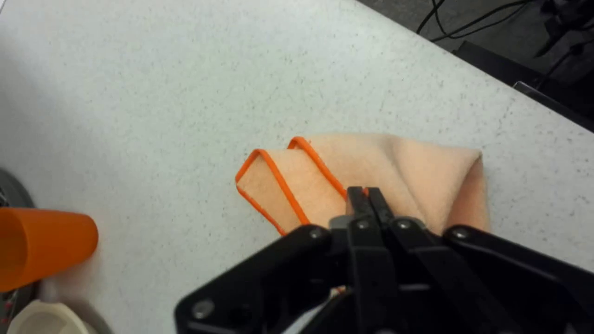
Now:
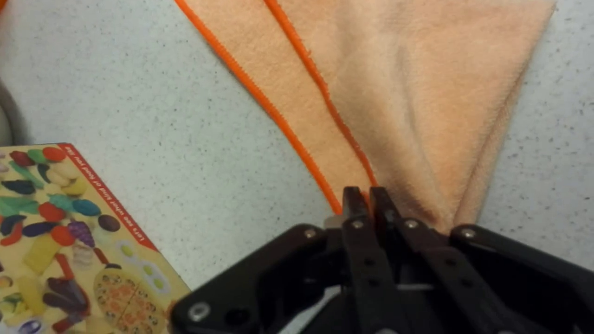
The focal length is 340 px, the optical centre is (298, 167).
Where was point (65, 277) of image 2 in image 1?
out of view
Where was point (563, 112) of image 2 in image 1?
hidden
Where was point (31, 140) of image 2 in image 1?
out of view
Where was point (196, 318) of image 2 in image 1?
on the gripper
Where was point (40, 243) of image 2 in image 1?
out of view
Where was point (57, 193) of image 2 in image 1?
out of view
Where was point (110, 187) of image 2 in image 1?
out of view
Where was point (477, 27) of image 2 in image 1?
hidden
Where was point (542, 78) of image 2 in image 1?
hidden
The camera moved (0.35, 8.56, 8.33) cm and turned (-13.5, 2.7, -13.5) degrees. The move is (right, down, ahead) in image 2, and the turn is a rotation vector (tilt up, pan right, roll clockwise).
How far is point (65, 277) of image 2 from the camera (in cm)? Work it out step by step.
Same point in image 1: out of view, so can't triangulate
Depth by eye ~ 19.9 cm
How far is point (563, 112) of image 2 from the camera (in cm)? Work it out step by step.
Same point in image 1: hidden, so can't triangulate
Depth by eye ~ 16.8 cm
